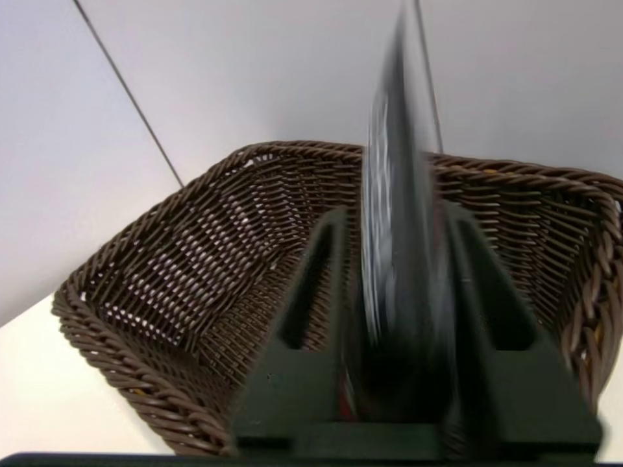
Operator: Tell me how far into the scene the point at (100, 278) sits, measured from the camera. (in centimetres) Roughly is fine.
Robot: Roughly 29 centimetres from the viewpoint.
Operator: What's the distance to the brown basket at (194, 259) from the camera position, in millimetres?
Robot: Close to 339 millimetres.
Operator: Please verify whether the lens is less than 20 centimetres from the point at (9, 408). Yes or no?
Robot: no
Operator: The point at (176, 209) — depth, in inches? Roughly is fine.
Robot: 13 inches from the camera.
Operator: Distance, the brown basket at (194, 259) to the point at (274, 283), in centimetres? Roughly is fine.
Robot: Around 7 centimetres.
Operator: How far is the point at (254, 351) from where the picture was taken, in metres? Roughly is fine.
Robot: Approximately 0.31 metres.
